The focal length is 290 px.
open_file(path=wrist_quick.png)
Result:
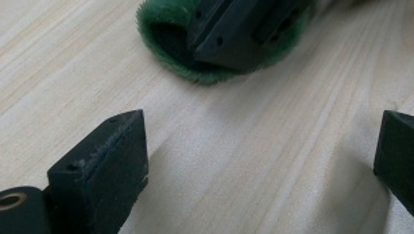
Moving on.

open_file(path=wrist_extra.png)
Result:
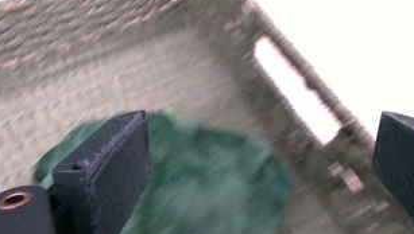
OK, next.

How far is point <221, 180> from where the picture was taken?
21.5 cm
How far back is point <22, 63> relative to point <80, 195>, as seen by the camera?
23.5 cm
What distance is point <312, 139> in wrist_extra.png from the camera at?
18.3 cm
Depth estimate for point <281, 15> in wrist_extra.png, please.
32.7 cm
